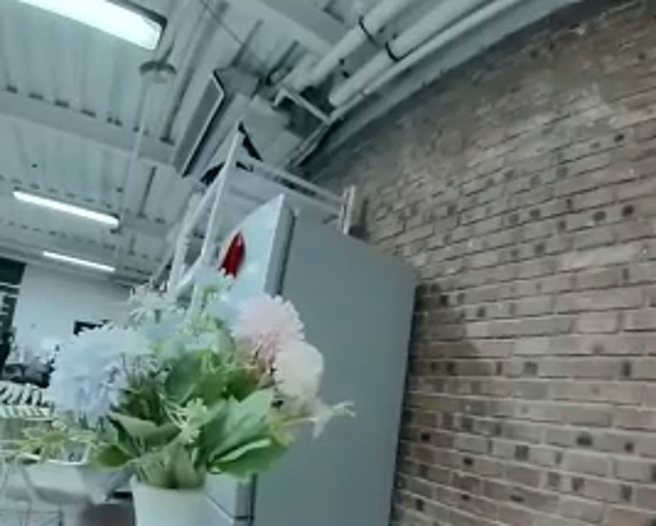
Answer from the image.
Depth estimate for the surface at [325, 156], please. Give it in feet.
8.6 feet, roughly.
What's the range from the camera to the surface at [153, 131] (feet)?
I'd estimate 11.0 feet.
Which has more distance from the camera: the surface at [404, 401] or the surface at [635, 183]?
I'd go with the surface at [404, 401].
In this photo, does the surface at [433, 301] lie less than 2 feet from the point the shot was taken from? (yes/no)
no
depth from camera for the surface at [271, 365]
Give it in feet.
Maybe 0.9 feet.
